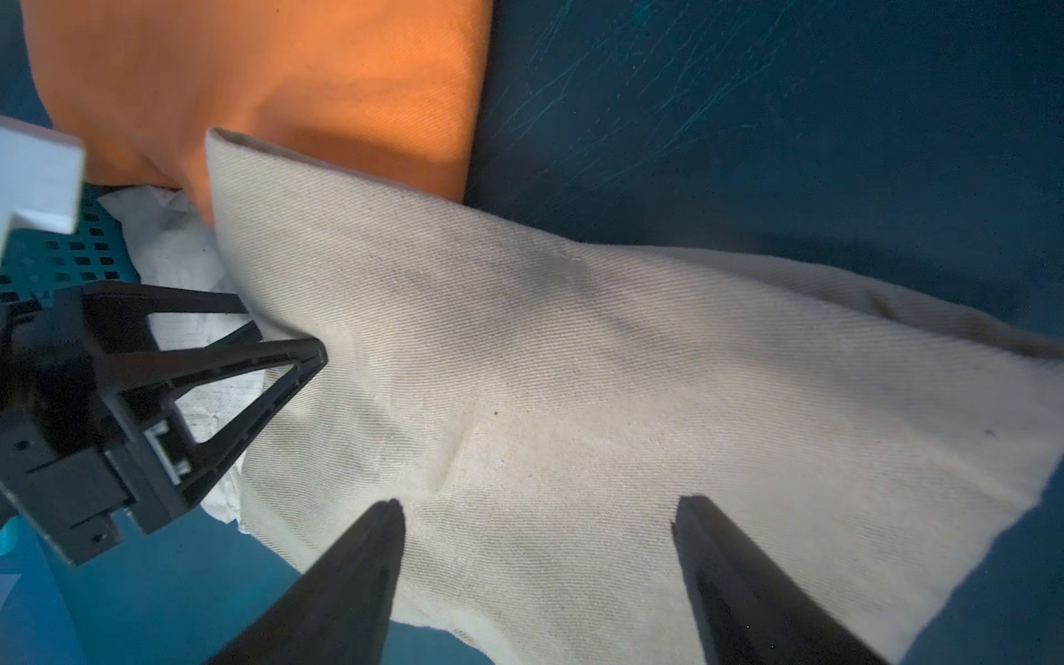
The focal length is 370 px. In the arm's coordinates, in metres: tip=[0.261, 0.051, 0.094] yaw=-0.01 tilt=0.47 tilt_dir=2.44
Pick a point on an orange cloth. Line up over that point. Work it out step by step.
Orange cloth: at (349, 81)
Going straight down, the gripper lands at: (601, 428)
Gap right in the picture ≈ -0.120 m
Gap up in the picture ≈ 0.140 m
Picture right, in the arm's axes = (cos(yaw), sin(yaw)) = (cos(-0.01), sin(-0.01)) = (1.000, -0.010)
Picture up, in the arm's axes = (-sin(yaw), cos(yaw)) = (0.010, 1.000)
Move = gap right × picture right + gap up × picture up = -0.120 × (1.000, -0.010) + 0.140 × (0.010, 1.000) = (-0.119, 0.141) m
Target = tip + move = (0.261, 0.051) + (-0.119, 0.141) = (0.142, 0.192) m
Distance to move = √((-0.119)² + 0.141²) = 0.185 m
Already lined up (within 0.02 m)? 0.185 ≥ 0.02, so no
